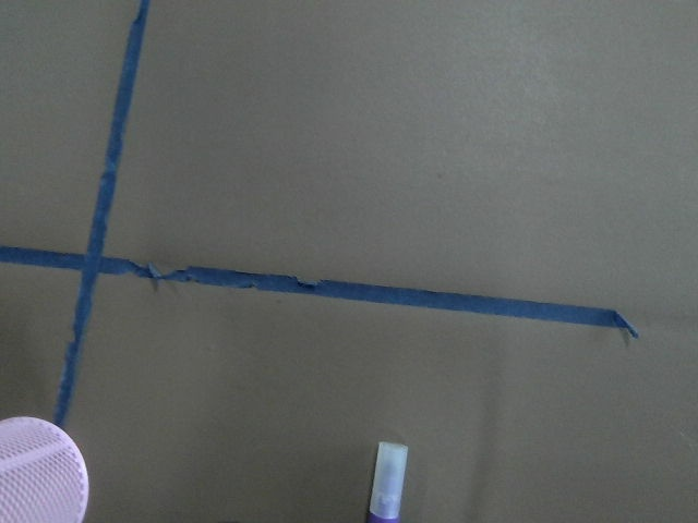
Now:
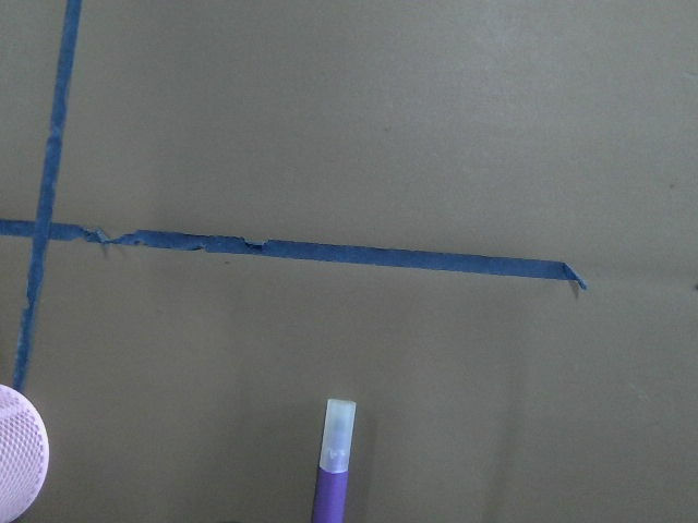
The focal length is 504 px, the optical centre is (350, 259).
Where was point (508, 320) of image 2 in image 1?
[561, 368]
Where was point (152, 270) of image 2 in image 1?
[202, 307]
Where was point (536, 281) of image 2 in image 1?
[587, 329]
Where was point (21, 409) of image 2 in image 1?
[63, 445]
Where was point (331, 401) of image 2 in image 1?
[382, 444]
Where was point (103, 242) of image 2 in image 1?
[154, 277]
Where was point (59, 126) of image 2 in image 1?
[114, 162]
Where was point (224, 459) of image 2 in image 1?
[270, 503]
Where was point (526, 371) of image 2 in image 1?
[579, 419]
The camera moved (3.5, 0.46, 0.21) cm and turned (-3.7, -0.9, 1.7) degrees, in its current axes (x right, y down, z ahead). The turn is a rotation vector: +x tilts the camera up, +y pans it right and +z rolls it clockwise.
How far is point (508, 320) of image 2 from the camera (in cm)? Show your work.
In image 1: (561, 368)
Lens distortion: small
Without the rotation = (561, 368) rotated by (3.7, 0.9, -1.7) degrees = (571, 329)
Disparity in x = 571 - 508 = 63 px
Pixels from centre = 571 - 350 = 221 px
Depth = (focal length · move right - pixels from centre · move ahead) / disparity = (504 · 3.5 - 221 · 0.21) / 63 = (1764 - 46.41) / 63 = 1717.59 / 63 = 27.3 cm
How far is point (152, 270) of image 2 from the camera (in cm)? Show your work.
In image 1: (202, 307)
Lens distortion: small
Without the rotation = (202, 307) rotated by (3.7, 0.9, -1.7) degrees = (212, 278)
Disparity in x = 212 - 152 = 60 px
Pixels from centre = 212 - 350 = -138 px
Depth = (focal length · move right - pixels from centre · move ahead) / disparity = (504 · 3.5 - (-138) · 0.21) / 60 = (1764 - (-28.98)) / 60 = 1792.98 / 60 = 29.9 cm
